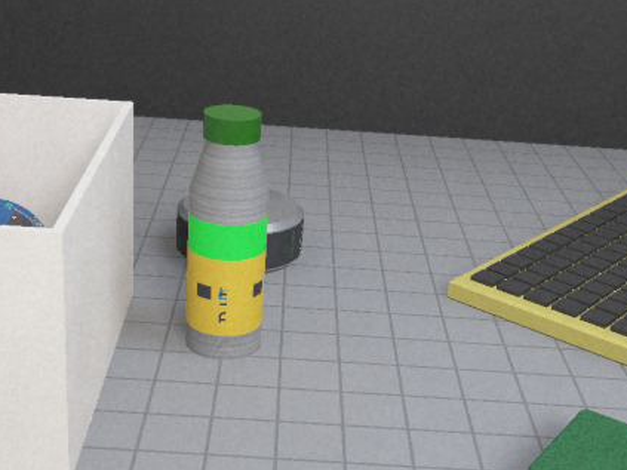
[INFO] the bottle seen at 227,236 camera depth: 54.4 cm.
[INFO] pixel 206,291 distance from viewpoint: 55.7 cm.
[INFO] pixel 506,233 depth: 78.2 cm.
